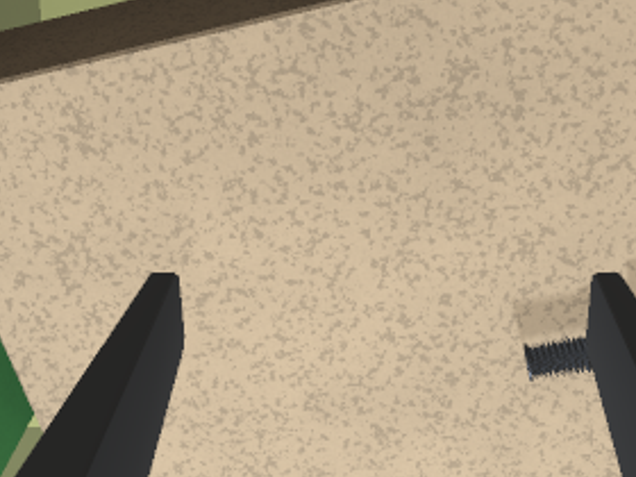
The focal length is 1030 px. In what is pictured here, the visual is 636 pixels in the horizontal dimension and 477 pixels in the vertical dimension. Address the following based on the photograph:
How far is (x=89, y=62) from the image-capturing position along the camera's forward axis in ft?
0.630

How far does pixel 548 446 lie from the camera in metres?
0.223

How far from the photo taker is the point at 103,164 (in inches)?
7.91

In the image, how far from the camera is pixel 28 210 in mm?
207

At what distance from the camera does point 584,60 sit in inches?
7.26

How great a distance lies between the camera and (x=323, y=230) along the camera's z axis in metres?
0.204

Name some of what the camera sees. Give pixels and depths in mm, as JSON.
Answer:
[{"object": "box", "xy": [419, 262], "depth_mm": 205}]

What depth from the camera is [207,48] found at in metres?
0.189

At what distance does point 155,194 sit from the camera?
0.666 feet
